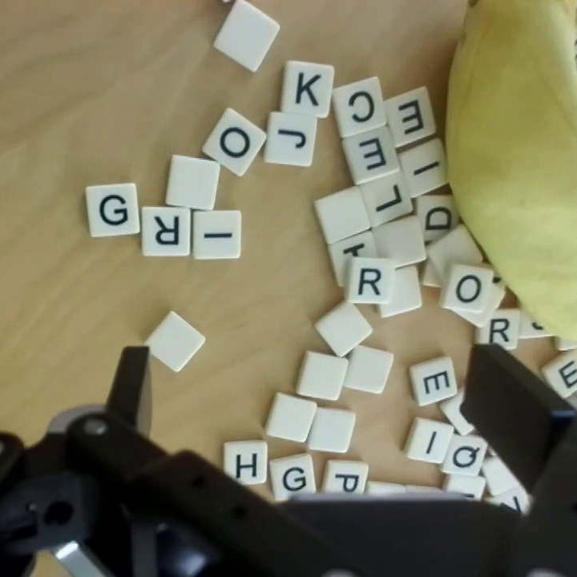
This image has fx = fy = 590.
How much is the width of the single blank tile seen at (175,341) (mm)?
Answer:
20 millimetres
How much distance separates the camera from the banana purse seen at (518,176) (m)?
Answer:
0.212 metres
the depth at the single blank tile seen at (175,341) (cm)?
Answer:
24.2 centimetres
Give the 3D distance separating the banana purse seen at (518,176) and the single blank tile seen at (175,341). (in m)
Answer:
0.143 metres
